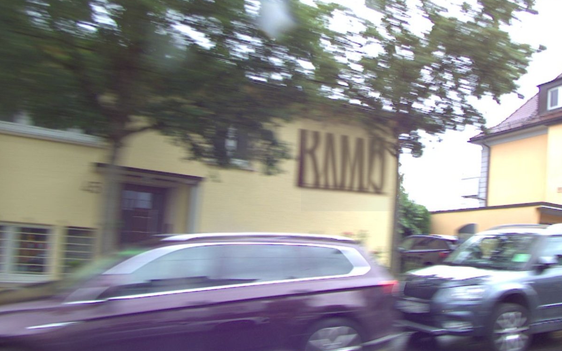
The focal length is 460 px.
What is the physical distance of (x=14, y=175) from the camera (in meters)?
9.96

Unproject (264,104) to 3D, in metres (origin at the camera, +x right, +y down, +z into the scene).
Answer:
(-0.28, -1.19, 8.31)

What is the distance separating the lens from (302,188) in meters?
12.6

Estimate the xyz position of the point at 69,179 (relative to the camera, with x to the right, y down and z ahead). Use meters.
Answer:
(-4.54, 0.09, 10.38)

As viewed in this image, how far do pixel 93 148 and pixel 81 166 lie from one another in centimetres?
44

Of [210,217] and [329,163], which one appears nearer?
[210,217]

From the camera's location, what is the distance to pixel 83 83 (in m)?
6.70

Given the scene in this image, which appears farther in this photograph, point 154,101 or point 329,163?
point 329,163

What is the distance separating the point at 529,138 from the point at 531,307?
21419 mm

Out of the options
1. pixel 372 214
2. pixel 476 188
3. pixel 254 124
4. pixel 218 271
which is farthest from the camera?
pixel 476 188

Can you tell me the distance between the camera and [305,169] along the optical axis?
1264cm

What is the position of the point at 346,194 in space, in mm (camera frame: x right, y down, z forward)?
(1868, 510, 13120)

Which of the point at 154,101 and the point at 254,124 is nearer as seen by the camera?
the point at 254,124

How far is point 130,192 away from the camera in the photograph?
10.9m

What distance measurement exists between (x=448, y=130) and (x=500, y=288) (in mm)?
4776

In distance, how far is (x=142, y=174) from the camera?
33.9 ft

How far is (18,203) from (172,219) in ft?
10.1

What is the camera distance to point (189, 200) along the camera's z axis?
37.3ft

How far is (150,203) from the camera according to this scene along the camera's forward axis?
11027 millimetres

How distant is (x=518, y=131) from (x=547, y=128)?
108 inches

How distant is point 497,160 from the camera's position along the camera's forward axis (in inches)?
1020

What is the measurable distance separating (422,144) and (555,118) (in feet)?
49.9

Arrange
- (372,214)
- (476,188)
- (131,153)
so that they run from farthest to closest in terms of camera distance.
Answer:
(476,188) > (372,214) > (131,153)
